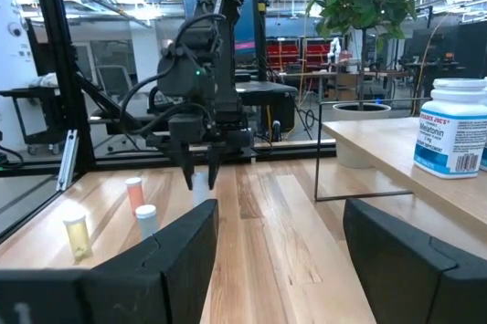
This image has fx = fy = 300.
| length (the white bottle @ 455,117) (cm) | 8.5 |
